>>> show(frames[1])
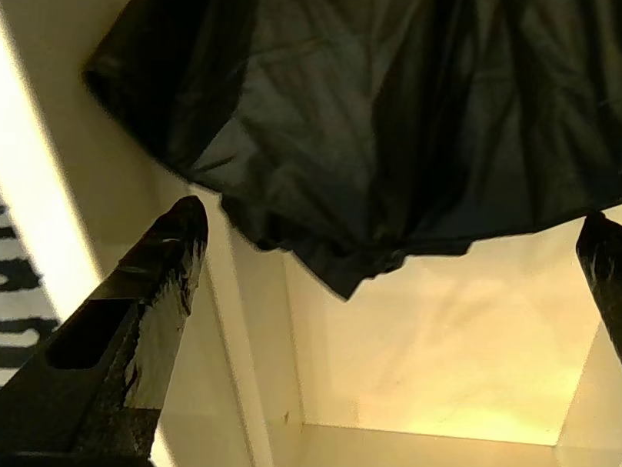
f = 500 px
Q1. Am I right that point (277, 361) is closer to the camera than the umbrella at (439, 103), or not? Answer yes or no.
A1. No

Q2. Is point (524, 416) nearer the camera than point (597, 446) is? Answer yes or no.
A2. No

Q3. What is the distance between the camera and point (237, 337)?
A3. ~23.7cm

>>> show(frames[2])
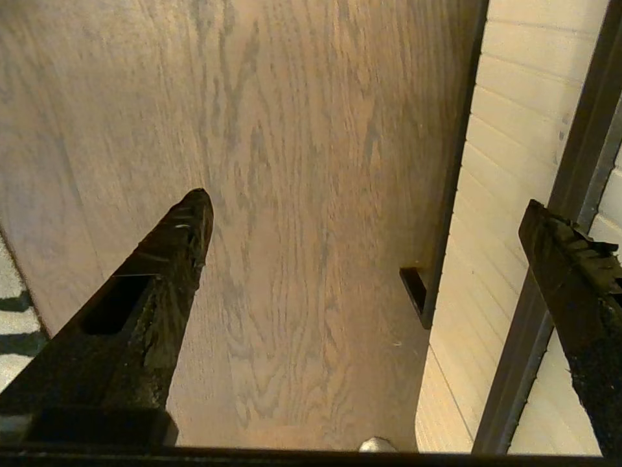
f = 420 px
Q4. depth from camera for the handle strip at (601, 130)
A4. ~16.2cm

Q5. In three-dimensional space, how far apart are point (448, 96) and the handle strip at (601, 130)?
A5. ~28.0cm

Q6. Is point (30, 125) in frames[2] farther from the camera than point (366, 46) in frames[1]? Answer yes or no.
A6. Yes

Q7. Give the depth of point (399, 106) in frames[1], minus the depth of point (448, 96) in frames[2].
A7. -28.1cm

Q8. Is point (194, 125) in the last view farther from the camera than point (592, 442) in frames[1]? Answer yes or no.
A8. Yes

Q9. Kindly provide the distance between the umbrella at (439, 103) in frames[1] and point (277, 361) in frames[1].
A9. ~19.0cm

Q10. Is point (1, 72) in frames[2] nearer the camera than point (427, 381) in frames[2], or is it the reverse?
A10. Point (1, 72) in frames[2]

